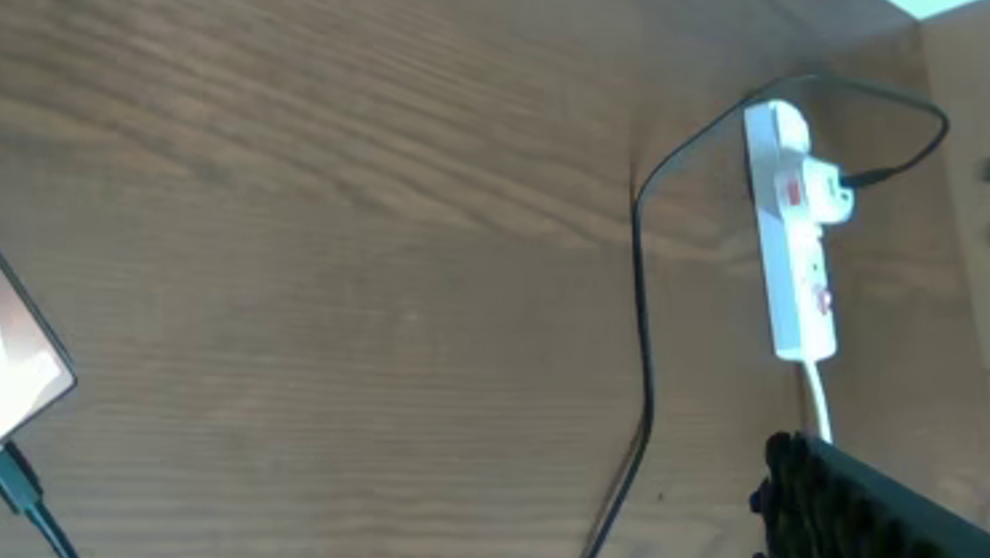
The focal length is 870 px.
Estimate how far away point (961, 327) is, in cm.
92.4
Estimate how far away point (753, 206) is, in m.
0.697
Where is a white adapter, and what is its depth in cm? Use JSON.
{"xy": [804, 198], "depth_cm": 65.5}
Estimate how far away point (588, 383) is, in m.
0.526
